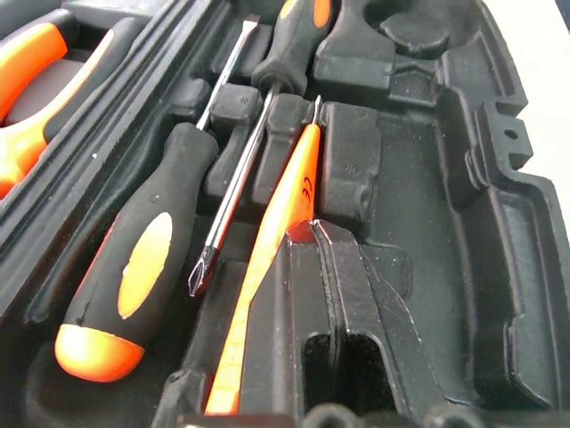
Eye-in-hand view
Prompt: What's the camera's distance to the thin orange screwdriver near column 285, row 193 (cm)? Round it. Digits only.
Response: 14

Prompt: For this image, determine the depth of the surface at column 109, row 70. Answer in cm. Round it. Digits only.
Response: 14

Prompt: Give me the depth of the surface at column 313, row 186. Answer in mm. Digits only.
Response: 116

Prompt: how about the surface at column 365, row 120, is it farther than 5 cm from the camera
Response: yes

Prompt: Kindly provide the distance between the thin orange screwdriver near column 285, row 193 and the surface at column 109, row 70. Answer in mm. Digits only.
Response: 83

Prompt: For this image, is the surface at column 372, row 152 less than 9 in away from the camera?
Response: yes

